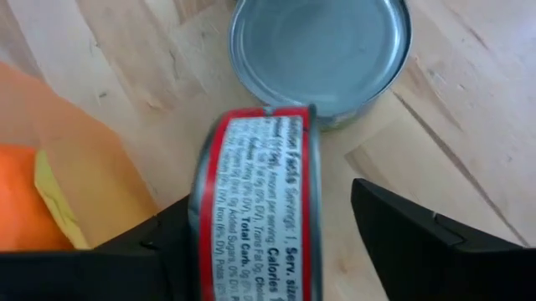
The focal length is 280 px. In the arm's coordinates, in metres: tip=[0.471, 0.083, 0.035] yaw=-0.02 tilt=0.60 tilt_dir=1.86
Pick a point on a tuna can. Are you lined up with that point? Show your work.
Tuna can: pixel (254, 207)
Going straight down, the gripper lands at: (293, 196)
Error right in the picture ≈ -0.005 m
Error up in the picture ≈ -0.004 m
Picture right, in the arm's axes = (cos(yaw), sin(yaw)) = (cos(-0.02), sin(-0.02)) = (1.000, -0.020)
Picture up, in the arm's axes = (-sin(yaw), cos(yaw)) = (0.020, 1.000)
Move = error right × picture right + error up × picture up = -0.005 × (1.000, -0.020) + (-0.004) × (0.020, 1.000) = (-0.005, -0.004) m
Target = tip + move = (0.471, 0.083) + (-0.005, -0.004) = (0.466, 0.079) m
Distance to move = √((-0.005)² + (-0.004)²) = 0.006 m
Lined up (within 0.02 m)? 0.006 < 0.02, so yes
